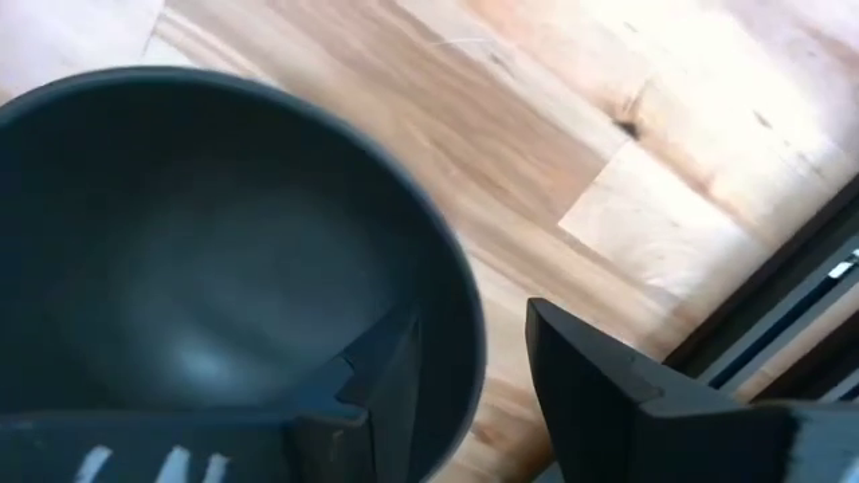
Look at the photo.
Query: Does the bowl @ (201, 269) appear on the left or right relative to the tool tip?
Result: Left
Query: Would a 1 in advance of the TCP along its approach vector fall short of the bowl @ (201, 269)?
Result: Yes
